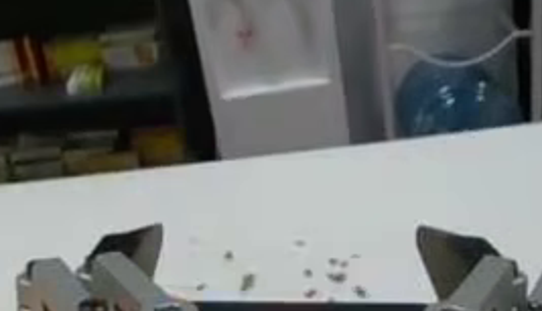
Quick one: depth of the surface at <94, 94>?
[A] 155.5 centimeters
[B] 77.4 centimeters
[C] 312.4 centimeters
[A]
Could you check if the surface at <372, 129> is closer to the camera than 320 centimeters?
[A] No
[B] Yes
[B]
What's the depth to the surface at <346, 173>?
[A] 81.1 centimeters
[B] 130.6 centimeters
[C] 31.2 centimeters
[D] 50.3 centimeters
[D]
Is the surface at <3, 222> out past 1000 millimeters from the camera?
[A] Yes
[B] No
[B]
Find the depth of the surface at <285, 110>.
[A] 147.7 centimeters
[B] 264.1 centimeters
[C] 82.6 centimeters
[A]
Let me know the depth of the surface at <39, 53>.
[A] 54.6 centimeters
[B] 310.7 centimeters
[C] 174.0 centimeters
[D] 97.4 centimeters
[C]
